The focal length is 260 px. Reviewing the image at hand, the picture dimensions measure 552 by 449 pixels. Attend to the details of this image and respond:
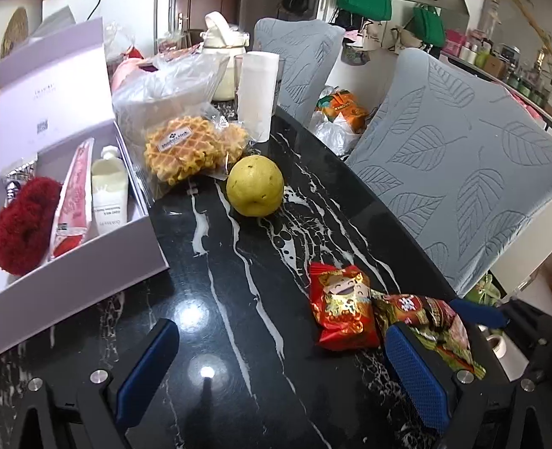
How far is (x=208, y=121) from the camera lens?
27.8cm

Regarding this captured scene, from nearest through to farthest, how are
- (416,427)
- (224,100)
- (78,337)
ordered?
(416,427) < (78,337) < (224,100)

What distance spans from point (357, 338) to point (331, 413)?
0.054 metres

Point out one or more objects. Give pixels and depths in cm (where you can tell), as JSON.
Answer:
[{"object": "open white box", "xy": [69, 282], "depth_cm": 13.9}, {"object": "fluffy red scrunchie", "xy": [23, 227]}, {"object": "red snack packet", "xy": [342, 306], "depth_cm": 16.0}, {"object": "white tube", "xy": [108, 191], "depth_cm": 21.3}, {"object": "dark green-and-red snack packet", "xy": [428, 324], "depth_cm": 13.0}, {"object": "pink tube", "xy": [71, 202], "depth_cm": 19.0}]

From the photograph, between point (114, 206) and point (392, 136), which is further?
point (392, 136)

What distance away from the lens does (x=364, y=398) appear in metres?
0.139

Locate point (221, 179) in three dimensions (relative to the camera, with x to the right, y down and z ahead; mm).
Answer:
(-61, -51, 285)

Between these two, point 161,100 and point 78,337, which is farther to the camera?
point 161,100

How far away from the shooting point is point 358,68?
179.2cm

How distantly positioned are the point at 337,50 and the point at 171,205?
1.721ft

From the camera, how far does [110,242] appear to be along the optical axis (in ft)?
0.488

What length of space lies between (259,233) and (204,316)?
9.3 centimetres

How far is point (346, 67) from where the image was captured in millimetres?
1766

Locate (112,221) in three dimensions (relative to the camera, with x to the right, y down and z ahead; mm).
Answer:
(-150, -6, 205)

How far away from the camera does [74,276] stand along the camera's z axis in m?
0.140

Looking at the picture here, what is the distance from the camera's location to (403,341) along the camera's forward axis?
0.085 m

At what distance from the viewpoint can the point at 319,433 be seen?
4.75 inches

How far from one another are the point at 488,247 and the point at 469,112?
262 mm
